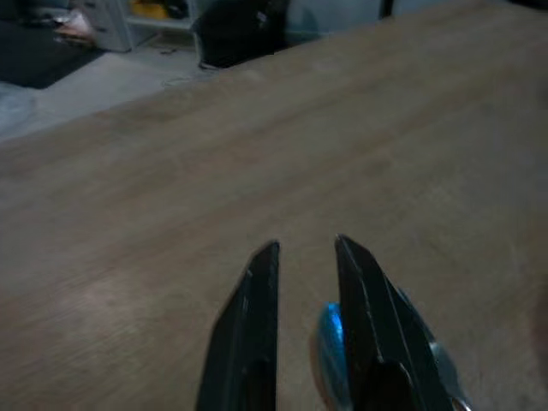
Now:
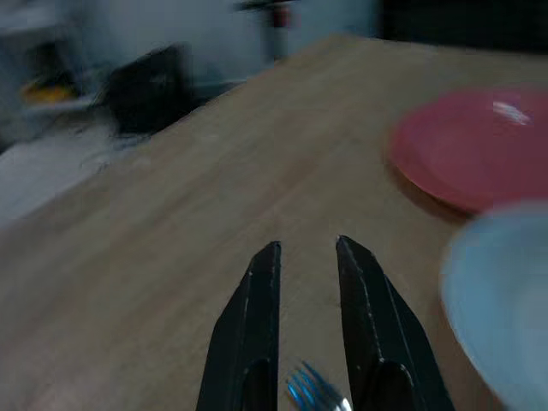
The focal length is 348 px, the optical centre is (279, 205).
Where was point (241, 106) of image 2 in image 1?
[359, 46]
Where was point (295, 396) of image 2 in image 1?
hidden
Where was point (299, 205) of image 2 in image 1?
[410, 152]
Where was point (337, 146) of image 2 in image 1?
[462, 106]
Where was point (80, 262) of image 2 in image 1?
[180, 151]
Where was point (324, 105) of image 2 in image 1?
[452, 62]
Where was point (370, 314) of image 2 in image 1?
on the gripper
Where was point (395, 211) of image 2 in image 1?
[521, 182]
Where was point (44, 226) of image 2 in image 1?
[150, 112]
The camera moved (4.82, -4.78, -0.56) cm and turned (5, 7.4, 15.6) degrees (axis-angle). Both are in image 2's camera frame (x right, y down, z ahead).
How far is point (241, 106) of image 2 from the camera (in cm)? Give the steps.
In image 1: (359, 46)
Lens distortion: small
Without the rotation = (359, 46) rotated by (-5, -7.4, -15.6) degrees = (272, 74)
Shift in y = 74 - 106 = -32 px
Pixels from centre = 74 - 205 = -131 px
Depth = (focal length * move down - pixels from centre * move ahead) / shift = (348 * (-4.78) - (-131) * (-0.56)) / (-32) = (-1663.44 - 73.36) / (-32) = -1736.8 / (-32) = 54.3 cm
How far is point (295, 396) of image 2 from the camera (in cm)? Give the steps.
In image 1: hidden, so can't triangulate
Depth: about 20.8 cm
